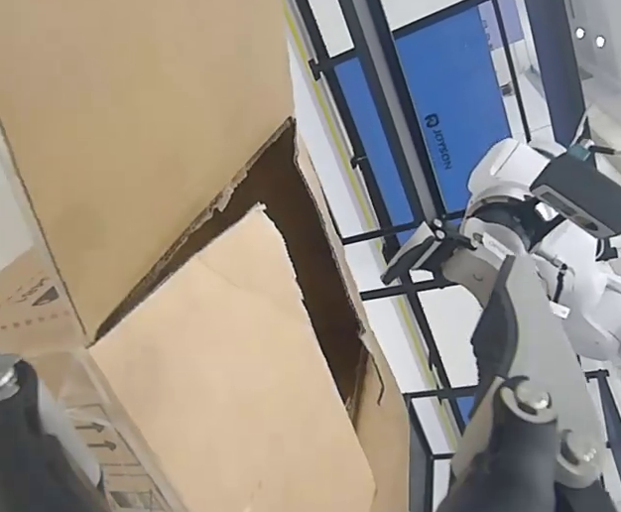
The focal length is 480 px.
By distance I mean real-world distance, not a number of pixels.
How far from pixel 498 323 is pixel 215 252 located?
0.438 feet

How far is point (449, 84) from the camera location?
3.01 meters

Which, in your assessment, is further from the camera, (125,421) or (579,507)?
(125,421)

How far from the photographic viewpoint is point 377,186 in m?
3.50

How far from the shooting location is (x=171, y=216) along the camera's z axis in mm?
203

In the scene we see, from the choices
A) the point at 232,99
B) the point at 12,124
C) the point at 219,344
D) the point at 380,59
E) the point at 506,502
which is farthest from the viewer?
the point at 380,59

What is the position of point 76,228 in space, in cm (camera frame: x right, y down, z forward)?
(-7.4, -0.9, 14.5)

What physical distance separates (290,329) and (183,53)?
0.15 meters

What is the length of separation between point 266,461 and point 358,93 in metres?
3.20

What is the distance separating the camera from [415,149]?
1166mm

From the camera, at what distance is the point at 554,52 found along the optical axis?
912mm

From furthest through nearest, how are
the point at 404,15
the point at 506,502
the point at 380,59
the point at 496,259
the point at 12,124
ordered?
the point at 404,15 > the point at 380,59 > the point at 496,259 > the point at 12,124 > the point at 506,502

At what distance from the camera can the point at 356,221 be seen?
10.588ft

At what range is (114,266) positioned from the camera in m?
0.17

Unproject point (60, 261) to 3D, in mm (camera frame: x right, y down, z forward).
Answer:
(-76, 2, 138)

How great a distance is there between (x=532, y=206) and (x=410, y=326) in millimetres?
3451

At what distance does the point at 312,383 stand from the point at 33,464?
0.21m

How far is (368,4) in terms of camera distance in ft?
3.42

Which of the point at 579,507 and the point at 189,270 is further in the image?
the point at 189,270

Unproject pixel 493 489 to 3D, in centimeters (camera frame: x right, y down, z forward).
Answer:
(2.7, 3.5, 7.3)

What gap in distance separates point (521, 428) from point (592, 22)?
666.7cm

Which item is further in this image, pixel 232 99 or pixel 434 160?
pixel 434 160

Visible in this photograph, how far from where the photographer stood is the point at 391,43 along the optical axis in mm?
1200
